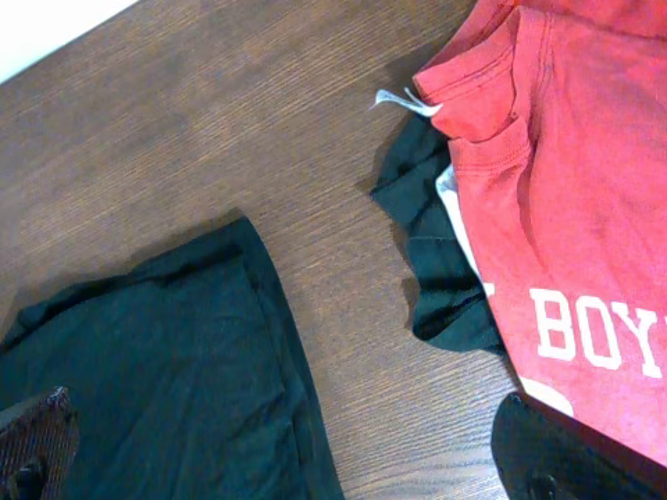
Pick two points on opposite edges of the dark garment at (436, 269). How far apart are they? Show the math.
Actual span ≈ 14.8 cm
Opposite edges: (400, 134), (458, 350)
Apparent span = √((458 - 400)² + (350 - 134)²) = 224 px
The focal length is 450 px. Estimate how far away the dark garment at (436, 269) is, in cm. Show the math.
Distance = focal length × actual span / apparent span = 450 × 14.8 / 224 = 29.7 cm
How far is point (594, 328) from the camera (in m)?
0.26
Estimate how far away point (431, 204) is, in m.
0.29
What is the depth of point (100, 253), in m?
0.35
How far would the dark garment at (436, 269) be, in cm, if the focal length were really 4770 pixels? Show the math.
Distance = focal length × actual span / apparent span = 4770 × 14.8 / 224 = 315.2 cm
